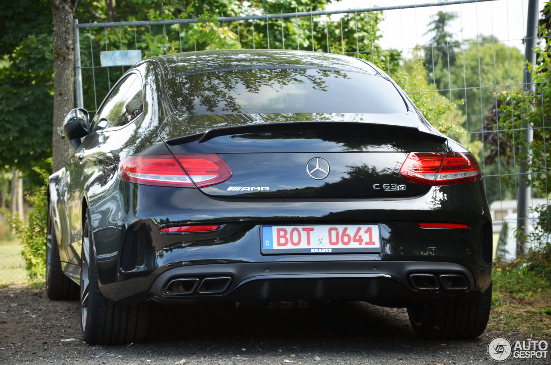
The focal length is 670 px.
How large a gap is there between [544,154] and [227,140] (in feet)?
15.5

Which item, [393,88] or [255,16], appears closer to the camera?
[393,88]

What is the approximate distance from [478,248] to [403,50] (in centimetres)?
449

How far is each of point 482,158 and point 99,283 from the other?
62.0 m

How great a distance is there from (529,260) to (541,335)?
8.66 feet

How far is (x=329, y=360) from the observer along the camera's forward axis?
3.32 meters

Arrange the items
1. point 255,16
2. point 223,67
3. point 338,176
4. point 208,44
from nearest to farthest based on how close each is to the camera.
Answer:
point 338,176 < point 223,67 < point 255,16 < point 208,44

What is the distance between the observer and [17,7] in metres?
15.2

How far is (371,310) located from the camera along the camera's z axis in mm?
5074

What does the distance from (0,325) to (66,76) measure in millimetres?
3781

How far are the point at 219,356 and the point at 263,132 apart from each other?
1166 mm

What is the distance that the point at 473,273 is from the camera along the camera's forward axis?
3.32 m

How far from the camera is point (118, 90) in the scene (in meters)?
4.68

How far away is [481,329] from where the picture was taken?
3787 mm

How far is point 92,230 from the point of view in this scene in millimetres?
3494

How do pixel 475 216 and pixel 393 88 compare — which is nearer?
pixel 475 216

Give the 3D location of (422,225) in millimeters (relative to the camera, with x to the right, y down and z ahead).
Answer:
(696, 203, 3186)

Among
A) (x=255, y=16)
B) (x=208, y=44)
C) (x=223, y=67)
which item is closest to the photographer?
(x=223, y=67)

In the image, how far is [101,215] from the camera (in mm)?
3410

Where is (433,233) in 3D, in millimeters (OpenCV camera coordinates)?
(753, 245, 3201)

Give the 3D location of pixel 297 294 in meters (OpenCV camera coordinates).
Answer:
(0.10, 0.52, 3.14)

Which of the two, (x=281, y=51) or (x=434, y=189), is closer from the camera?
(x=434, y=189)

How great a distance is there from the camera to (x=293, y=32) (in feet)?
42.2
